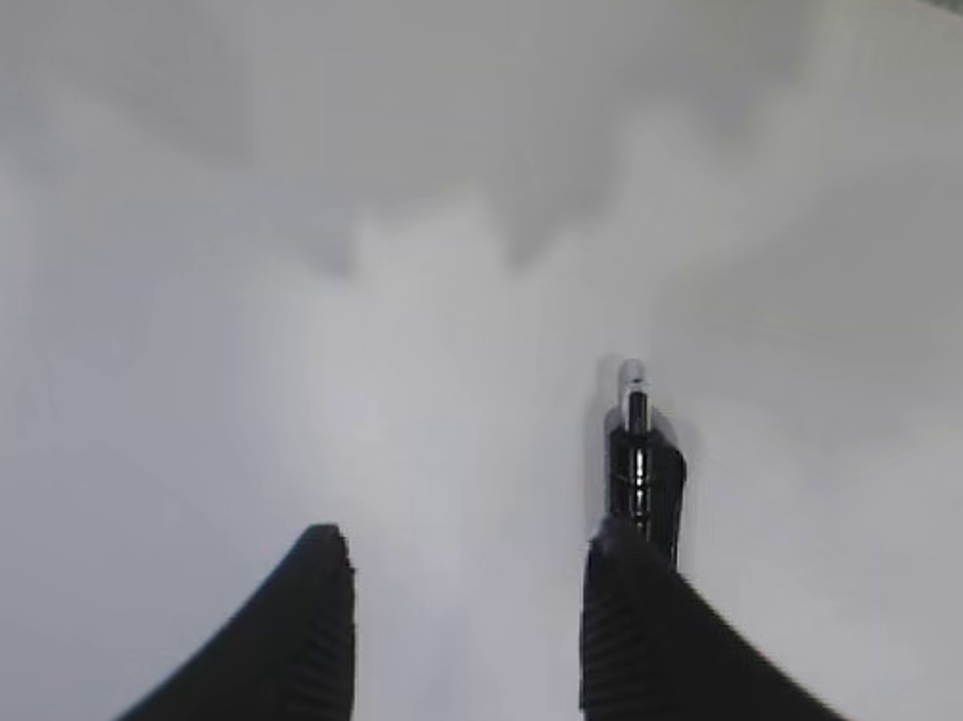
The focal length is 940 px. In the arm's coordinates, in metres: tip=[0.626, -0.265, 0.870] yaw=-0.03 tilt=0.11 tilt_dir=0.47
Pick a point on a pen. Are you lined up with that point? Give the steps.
Pen: pixel (641, 457)
Spot straight below the gripper: (423, 343)
Gap right in the picture ≈ 0.045 m
Gap up in the picture ≈ -0.022 m
Picture right, in the arm's axes = (cos(yaw), sin(yaw)) = (cos(-0.03), sin(-0.03)) = (1.000, -0.030)
Picture up, in the arm's axes = (-sin(yaw), cos(yaw)) = (0.030, 1.000)
Move = gap right · picture right + gap up · picture up = 0.045 · (1.000, -0.030) + (-0.022) · (0.030, 1.000) = (0.044, -0.023) m
Goal = tip + move = (0.626, -0.265) + (0.044, -0.023) = (0.670, -0.288) m
Distance to move = √(0.044² + (-0.023)²) = 0.050 m
Lined up (within 0.02 m)? 0.050 ≥ 0.02, so no
